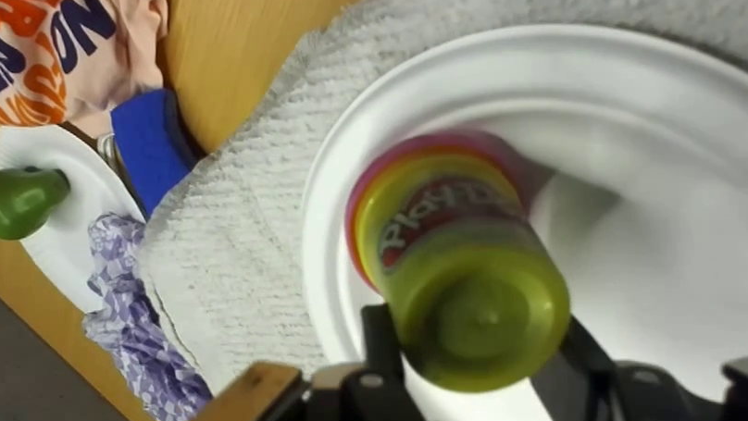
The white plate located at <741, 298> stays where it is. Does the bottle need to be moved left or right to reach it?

Right.

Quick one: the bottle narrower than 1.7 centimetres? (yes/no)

No.

